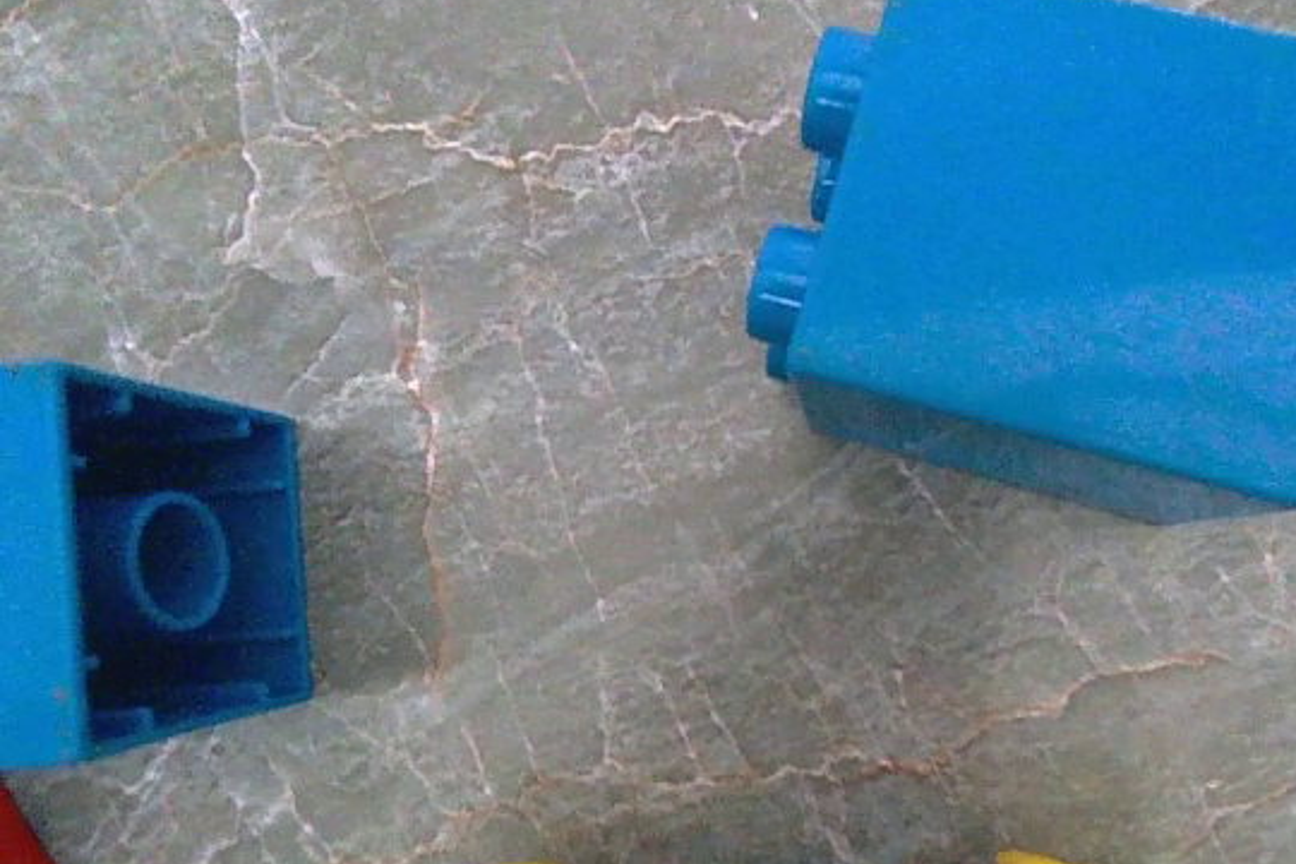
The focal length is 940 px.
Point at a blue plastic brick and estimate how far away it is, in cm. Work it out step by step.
Position in the image: (152, 550)
Endpoints: (156, 387), (156, 738)
Span in the image = 738 - 387 = 351 px
Real span ≈ 3.1 cm
Depth = focal length · real span / span in the image = 940 · 3.1 / 351 = 8.3 cm
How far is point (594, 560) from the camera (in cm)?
10.0
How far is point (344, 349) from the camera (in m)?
0.10
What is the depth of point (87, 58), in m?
0.10
